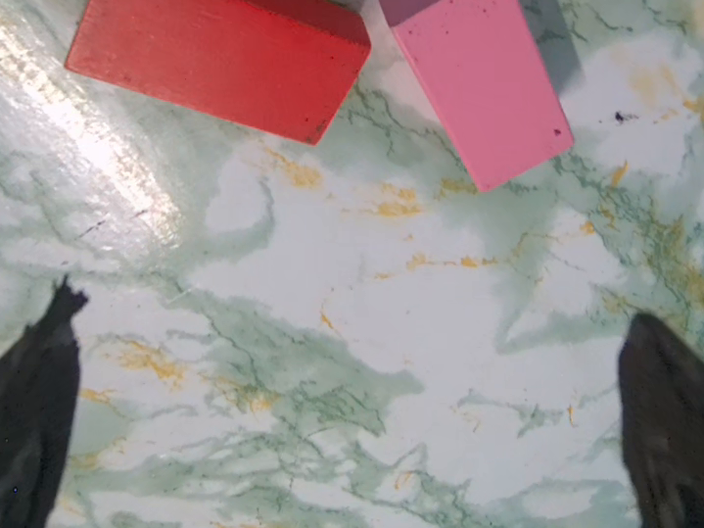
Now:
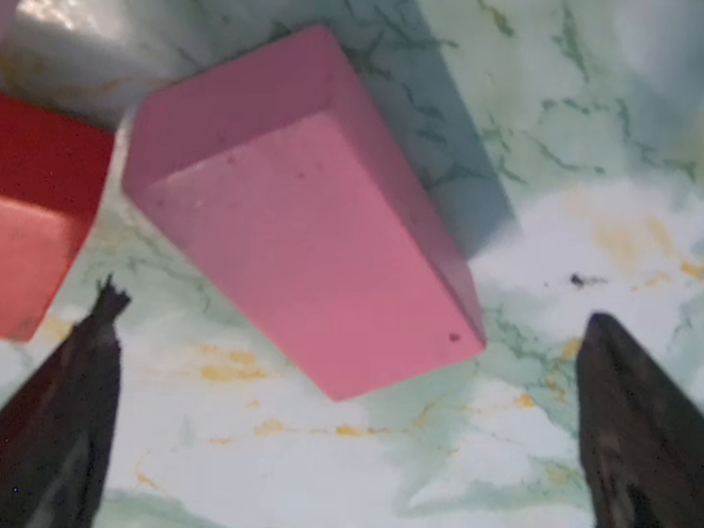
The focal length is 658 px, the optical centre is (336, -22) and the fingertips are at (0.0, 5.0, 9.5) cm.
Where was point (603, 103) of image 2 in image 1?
out of view
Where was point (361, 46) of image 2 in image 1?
out of view
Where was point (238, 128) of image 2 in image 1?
out of view
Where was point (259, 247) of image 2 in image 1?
[457, 63]
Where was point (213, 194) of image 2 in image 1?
[437, 24]
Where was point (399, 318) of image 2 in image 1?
[526, 114]
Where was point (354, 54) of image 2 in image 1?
out of view
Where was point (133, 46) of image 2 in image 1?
out of view
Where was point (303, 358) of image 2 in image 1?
[469, 149]
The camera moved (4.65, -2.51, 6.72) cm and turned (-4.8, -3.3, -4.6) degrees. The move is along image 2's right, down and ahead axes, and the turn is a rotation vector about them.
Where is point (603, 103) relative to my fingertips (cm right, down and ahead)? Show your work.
In image 1: out of view, so can't triangulate
Depth by eye ≈ 10.1 cm
Right of the camera = (x - centre x) × depth / focal length = (603 - 336) × 10.1 / 658 = 4.1 cm
Down from the camera = (y - centre y) × depth / focal length = (103 - (-22)) × 10.1 / 658 = 1.9 cm
From the fingertips = (right, down, depth) - fingertips = (4.1, 1.9, 10.1) - (0.0, 5.0, 9.5) = (4.1, -3.1, 0.6) cm
Between the fingers? no
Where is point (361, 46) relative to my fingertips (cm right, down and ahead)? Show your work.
In image 1: out of view, so can't triangulate
Depth by eye ≈ 9.1 cm
Right of the camera = (x - centre x) × depth / focal length = (361 - 336) × 9.1 / 658 = 0.3 cm
Down from the camera = (y - centre y) × depth / focal length = (46 - (-22)) × 9.1 / 658 = 0.9 cm
From the fingertips = (right, down, depth) - fingertips = (0.3, 0.9, 9.1) - (0.0, 5.0, 9.5) = (0.3, -4.1, -0.4) cm
Between the fingers? no
